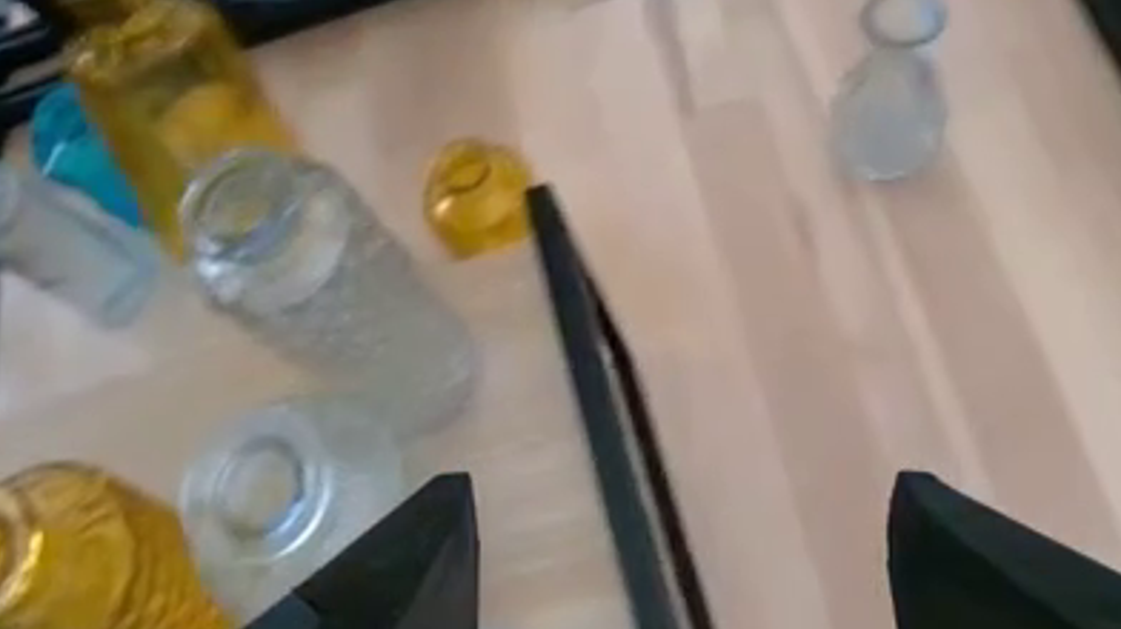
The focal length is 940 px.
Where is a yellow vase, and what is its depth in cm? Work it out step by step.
Position in the image: (152, 61)
Endpoints: (97, 131), (239, 45)
Span in pixels = √((239 − 97)² + (131 − 45)²) = 166 px
True span ≈ 5.7 cm
Distance = focal length × true span ÷ span in pixels = 940 × 5.7 ÷ 166 = 32.3 cm
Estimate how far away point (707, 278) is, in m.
0.526
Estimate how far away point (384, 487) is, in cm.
28.3
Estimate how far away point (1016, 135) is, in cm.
51.8
